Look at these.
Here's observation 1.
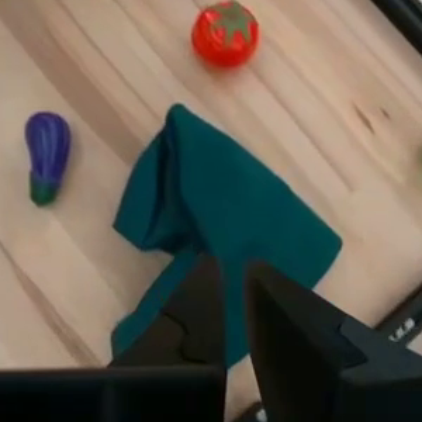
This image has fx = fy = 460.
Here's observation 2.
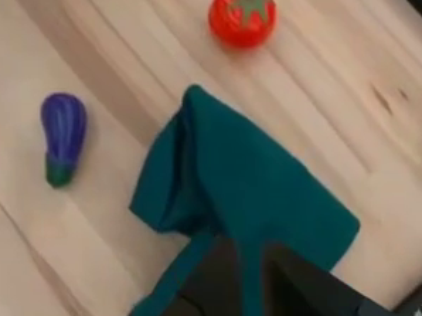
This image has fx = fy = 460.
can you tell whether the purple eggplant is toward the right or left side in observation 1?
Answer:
Left
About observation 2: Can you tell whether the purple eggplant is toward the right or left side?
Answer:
Left
